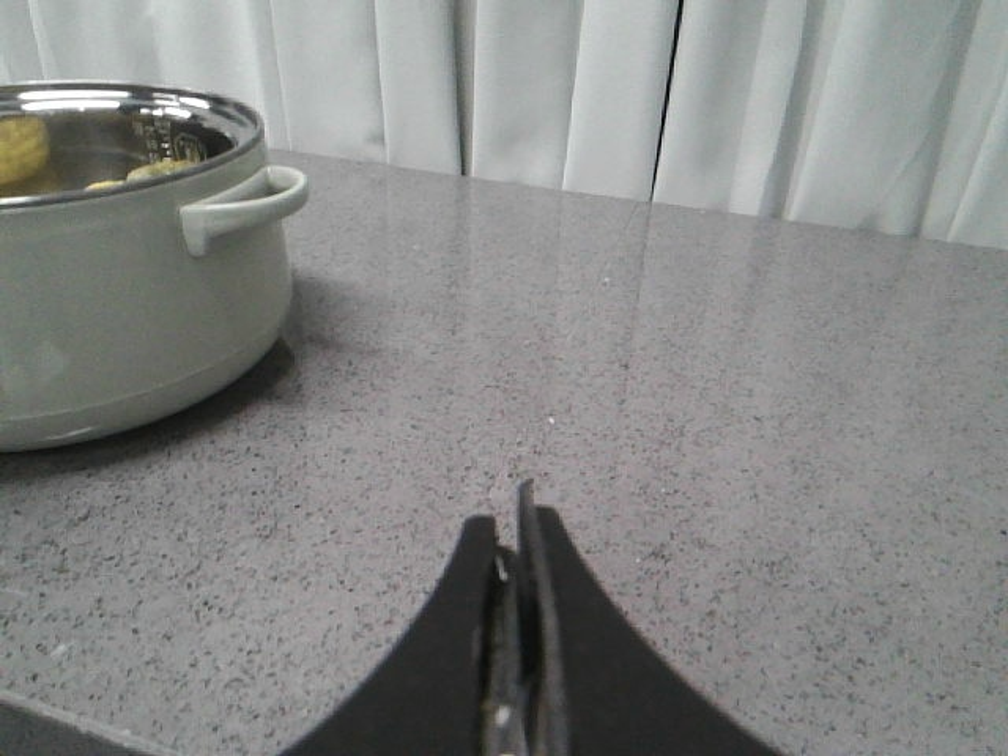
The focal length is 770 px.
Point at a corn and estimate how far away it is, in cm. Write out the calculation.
Position in the image: (22, 133)
Edges: (24, 117), (24, 178)
Apparent span = 178 - 117 = 61 px
True span ≈ 3.8 cm
Distance from the camera = focal length * true span / apparent span = 770 * 3.8 / 61 = 48.0 cm
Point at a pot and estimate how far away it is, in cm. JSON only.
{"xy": [145, 284], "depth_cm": 35.9}
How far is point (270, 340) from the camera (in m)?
0.45
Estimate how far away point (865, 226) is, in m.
0.73
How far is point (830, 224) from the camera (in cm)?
73.5
